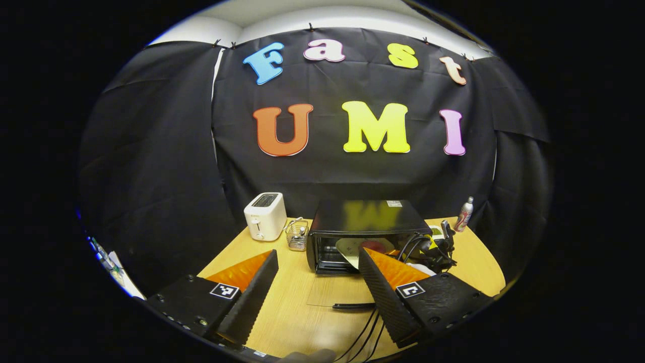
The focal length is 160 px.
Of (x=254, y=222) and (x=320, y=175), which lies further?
(x=320, y=175)

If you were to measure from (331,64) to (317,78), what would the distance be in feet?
0.40

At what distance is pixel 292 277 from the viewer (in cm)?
40.4

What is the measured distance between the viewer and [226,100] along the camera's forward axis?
660mm

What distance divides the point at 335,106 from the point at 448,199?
820 millimetres

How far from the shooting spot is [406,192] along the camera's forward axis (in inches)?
28.35

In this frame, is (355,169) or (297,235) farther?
(355,169)

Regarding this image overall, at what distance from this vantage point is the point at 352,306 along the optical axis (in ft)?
0.94

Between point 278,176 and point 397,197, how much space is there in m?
0.60

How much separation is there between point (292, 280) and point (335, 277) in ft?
0.42

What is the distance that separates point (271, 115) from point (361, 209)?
62.9cm

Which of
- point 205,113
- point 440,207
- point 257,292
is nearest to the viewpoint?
point 257,292

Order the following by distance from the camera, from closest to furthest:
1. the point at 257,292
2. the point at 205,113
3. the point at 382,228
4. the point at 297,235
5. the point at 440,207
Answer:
the point at 257,292, the point at 382,228, the point at 297,235, the point at 205,113, the point at 440,207

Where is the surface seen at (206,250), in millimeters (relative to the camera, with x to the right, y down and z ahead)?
(-627, 401, 648)

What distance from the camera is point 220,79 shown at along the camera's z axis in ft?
1.98

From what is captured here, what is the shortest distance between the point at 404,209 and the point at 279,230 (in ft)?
1.52

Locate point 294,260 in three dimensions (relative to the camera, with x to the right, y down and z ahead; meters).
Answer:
(-0.090, 0.277, 0.475)

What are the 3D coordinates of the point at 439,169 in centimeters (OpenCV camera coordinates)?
(60.1, -10.0, 65.9)

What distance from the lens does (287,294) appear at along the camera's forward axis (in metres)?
0.34

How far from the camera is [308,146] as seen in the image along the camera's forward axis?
716 mm

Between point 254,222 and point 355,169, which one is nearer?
point 254,222

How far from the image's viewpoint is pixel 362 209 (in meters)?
0.46

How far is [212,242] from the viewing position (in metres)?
0.70
